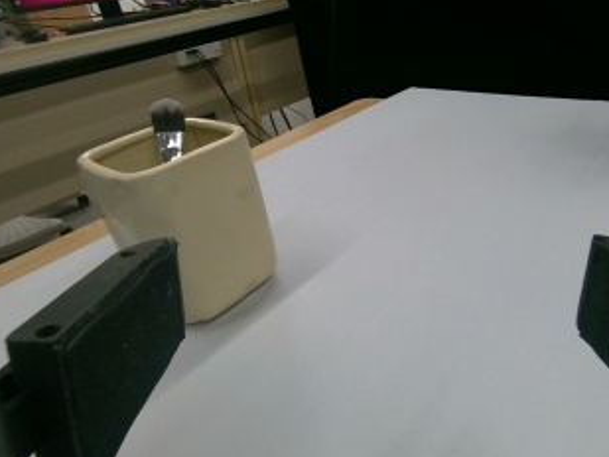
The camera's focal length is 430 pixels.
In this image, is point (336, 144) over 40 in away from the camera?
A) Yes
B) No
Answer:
B)
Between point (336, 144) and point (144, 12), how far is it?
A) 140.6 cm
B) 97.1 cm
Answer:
A)
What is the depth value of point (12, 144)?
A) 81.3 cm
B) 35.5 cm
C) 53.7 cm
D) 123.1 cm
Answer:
D)
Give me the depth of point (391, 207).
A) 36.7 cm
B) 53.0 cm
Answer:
A)
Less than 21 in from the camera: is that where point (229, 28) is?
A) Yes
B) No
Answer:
B)
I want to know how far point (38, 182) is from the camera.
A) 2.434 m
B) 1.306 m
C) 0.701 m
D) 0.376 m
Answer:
B)
